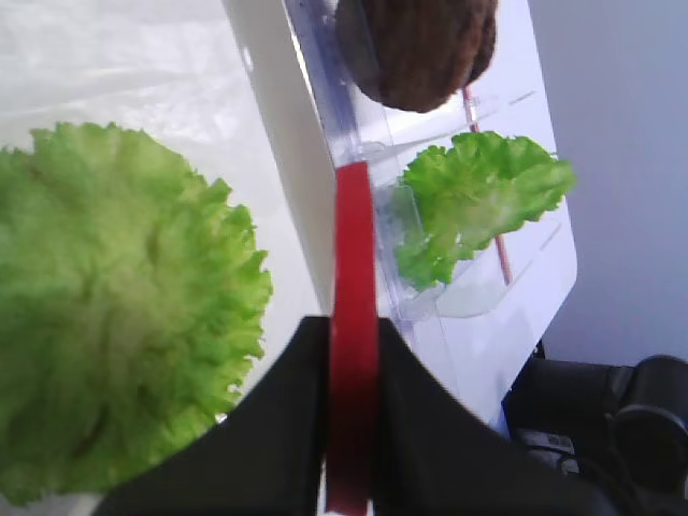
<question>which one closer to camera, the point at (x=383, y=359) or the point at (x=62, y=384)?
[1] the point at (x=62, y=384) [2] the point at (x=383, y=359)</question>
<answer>2</answer>
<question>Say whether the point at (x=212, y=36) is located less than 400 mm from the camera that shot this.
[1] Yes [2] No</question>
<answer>1</answer>
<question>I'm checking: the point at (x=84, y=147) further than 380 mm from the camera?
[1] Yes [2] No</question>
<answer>2</answer>
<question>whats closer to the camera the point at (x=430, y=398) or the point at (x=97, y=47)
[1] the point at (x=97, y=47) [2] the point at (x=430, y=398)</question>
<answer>2</answer>
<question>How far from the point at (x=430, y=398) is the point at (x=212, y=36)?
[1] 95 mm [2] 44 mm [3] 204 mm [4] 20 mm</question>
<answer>3</answer>
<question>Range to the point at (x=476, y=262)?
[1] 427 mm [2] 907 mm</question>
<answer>1</answer>
